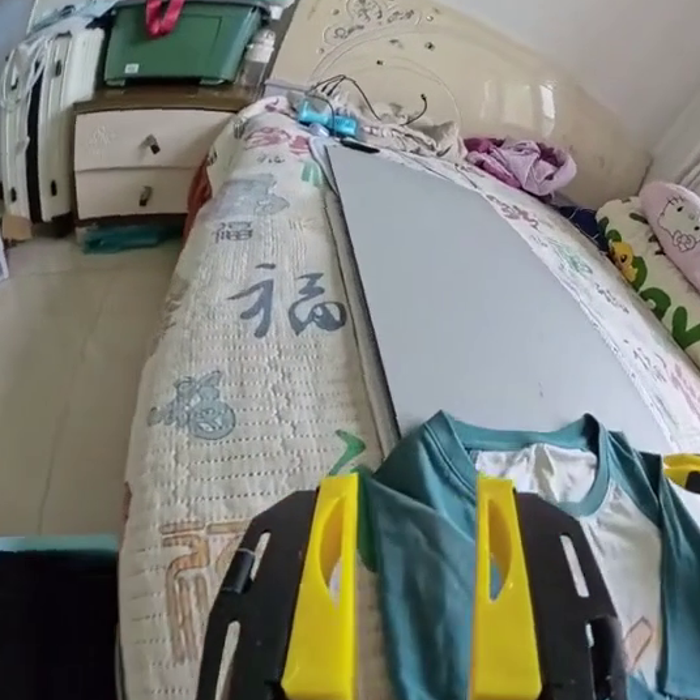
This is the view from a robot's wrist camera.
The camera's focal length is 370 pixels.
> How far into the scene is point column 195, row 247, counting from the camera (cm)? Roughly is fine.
About 47 cm
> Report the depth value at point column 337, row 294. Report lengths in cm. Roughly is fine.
About 42 cm
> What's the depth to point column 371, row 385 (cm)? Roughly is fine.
About 32 cm
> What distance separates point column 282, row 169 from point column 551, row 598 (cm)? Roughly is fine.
About 77 cm
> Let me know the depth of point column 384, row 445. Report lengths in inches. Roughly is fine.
About 11 in
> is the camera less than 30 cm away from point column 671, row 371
No
